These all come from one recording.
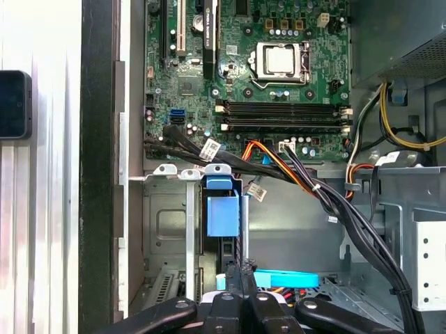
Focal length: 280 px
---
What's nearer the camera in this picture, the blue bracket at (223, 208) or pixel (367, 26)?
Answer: the blue bracket at (223, 208)
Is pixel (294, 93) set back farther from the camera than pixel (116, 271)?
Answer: yes
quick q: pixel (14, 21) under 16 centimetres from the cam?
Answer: no
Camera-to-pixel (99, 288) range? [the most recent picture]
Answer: 15.8 centimetres
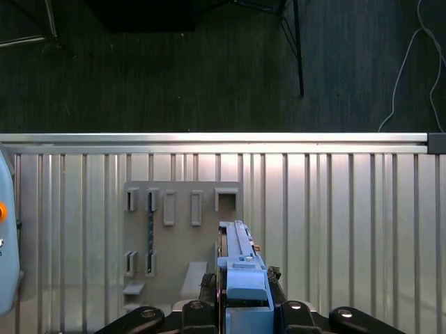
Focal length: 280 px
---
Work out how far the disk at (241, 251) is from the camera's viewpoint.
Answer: 17.2 centimetres
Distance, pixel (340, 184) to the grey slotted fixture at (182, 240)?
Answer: 29.8 centimetres
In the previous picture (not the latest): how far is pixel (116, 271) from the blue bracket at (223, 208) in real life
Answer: 7.5 centimetres
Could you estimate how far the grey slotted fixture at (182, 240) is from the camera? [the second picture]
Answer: 47.9 centimetres
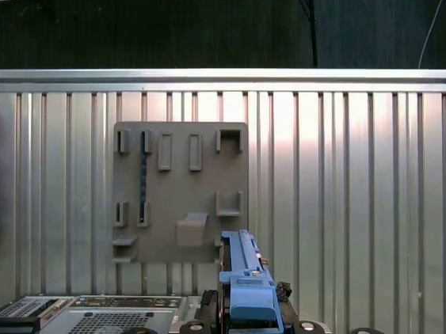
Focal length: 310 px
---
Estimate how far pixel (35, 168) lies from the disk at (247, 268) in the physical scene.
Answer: 45.0 centimetres
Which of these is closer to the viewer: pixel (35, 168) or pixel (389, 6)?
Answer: pixel (35, 168)
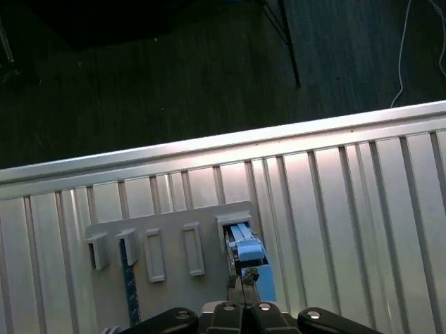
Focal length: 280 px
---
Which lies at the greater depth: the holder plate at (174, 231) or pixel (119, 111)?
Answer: pixel (119, 111)
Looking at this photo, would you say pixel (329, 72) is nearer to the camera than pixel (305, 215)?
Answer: no
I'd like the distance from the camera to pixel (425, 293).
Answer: 33.6 centimetres
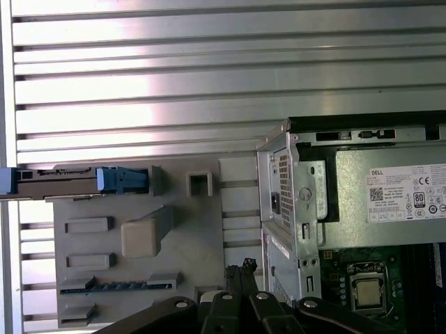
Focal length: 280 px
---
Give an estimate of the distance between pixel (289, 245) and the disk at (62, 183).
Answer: 18.8 centimetres
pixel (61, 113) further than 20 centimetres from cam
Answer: yes
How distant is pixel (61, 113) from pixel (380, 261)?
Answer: 46.2 centimetres
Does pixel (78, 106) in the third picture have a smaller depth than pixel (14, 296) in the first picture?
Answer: no
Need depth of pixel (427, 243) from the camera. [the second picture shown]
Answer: 49.2 centimetres
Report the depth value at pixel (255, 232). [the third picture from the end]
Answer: 48.7 centimetres
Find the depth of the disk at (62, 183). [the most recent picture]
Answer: 21.1 centimetres
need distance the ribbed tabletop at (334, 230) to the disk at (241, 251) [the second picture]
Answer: 37.6 centimetres
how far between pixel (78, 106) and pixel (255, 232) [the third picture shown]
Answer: 34.0 centimetres
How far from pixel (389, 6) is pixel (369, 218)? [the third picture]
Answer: 125.9 centimetres
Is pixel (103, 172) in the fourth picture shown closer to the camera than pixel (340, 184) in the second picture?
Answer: yes
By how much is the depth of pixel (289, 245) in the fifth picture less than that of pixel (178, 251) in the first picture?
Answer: 9.9 centimetres
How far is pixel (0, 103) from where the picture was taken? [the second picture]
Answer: 130.2 centimetres
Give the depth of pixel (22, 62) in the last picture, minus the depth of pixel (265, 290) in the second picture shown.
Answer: 24.8 centimetres
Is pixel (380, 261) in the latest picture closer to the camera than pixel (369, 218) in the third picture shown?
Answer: yes
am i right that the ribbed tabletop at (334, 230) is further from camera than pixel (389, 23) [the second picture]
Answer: no
